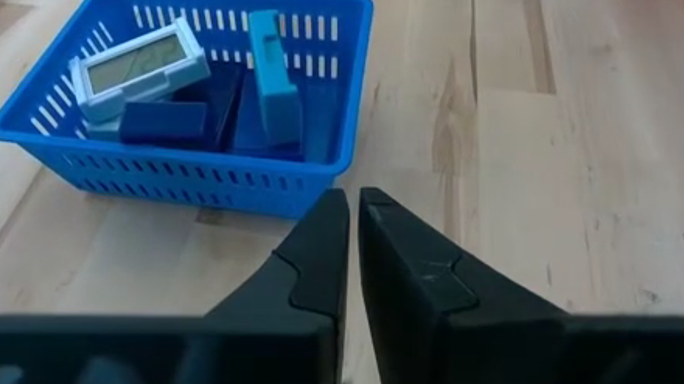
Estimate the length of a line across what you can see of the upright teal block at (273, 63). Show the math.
Real span ≈ 6.9 cm
Endpoints: (265, 9), (285, 141)
Span in pixels = √((285 − 265)² + (141 − 9)²) = 134 px
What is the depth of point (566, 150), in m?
0.258
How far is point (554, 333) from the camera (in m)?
0.038
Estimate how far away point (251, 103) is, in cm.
26.7
